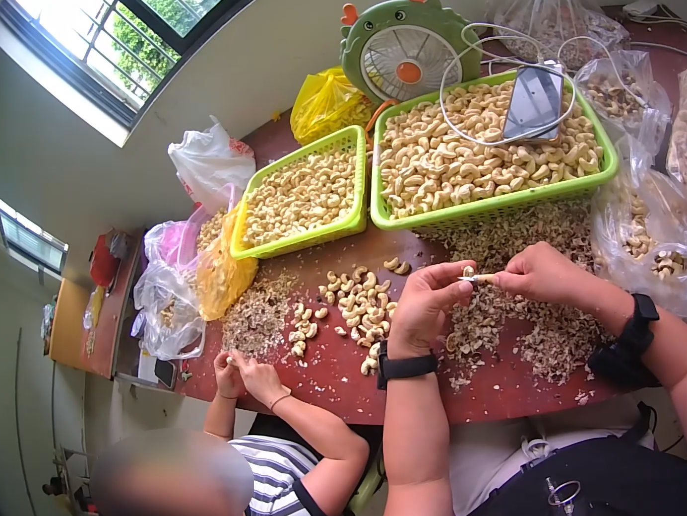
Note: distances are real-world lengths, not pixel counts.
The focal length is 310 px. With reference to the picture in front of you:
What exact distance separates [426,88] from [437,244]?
294 mm

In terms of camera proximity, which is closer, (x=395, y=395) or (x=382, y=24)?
(x=395, y=395)

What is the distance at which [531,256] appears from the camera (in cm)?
27.8

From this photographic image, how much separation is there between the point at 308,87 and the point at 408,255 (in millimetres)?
497

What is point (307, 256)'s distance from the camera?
2.000ft

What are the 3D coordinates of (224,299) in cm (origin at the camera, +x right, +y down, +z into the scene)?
(-27.2, 9.2, 65.5)

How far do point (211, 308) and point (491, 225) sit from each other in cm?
61.2

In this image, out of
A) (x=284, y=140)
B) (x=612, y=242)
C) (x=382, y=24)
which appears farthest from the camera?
(x=284, y=140)

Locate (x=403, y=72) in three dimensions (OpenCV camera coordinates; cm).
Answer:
(9.4, -32.7, 45.7)

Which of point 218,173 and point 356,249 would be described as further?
point 218,173

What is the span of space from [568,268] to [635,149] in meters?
0.147

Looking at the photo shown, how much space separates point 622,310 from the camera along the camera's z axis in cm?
20.2

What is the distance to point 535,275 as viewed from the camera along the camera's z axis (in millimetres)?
267

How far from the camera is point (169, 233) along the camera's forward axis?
912 mm

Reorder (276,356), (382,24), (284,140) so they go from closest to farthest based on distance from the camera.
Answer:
(382,24), (276,356), (284,140)

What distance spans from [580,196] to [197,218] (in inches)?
39.24

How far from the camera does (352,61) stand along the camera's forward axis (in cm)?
48.5

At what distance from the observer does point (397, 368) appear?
339 mm

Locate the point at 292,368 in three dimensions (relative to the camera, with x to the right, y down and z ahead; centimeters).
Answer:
(-9.6, 19.7, 52.1)

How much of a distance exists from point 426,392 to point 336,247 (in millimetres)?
325

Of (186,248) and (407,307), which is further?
(186,248)

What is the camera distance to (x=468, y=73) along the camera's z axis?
424 mm

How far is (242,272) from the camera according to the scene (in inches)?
26.20
